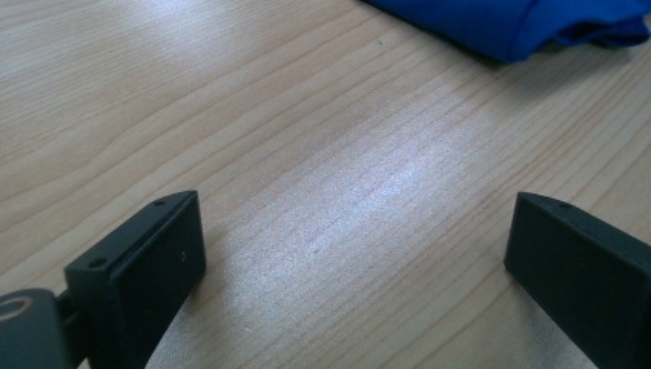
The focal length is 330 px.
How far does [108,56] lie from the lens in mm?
139

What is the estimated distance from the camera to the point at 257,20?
149 millimetres

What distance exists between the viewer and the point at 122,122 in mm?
123

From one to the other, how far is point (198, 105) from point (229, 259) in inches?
2.45

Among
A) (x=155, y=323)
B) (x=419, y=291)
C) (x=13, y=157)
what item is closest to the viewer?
(x=155, y=323)

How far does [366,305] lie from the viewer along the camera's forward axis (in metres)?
0.093

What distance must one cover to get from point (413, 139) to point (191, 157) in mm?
79

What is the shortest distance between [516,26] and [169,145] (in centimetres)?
13.1

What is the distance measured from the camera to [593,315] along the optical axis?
2.39 inches

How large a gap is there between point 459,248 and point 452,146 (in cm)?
3.7

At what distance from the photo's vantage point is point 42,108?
12.6 cm

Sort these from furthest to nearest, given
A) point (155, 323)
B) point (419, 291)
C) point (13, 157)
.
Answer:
point (13, 157), point (419, 291), point (155, 323)

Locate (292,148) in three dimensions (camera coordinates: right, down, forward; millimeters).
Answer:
(-12, -13, 117)

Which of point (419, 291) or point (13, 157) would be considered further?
point (13, 157)

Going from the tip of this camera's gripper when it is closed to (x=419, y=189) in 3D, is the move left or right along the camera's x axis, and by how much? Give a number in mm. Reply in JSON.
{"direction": "right", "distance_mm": 21}

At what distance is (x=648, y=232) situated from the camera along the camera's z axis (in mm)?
102

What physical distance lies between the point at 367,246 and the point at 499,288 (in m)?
0.039

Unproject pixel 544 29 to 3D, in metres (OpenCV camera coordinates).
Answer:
(0.078, -0.055, 0.118)

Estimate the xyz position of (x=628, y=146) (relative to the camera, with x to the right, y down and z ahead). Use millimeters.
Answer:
(107, -13, 117)

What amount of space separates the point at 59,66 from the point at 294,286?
0.439 ft

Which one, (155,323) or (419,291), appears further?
(419,291)

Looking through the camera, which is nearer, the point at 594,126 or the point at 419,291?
the point at 419,291

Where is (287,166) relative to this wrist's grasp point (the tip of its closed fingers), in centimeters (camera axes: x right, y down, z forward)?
(-2.2, -1.4, 0.0)

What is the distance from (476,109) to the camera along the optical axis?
125mm

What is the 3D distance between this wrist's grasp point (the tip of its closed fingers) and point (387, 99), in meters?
0.045

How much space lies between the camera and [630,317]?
5.5 centimetres

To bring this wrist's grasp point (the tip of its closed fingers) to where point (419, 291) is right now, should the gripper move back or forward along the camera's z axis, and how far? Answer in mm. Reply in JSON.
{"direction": "back", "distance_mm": 19}
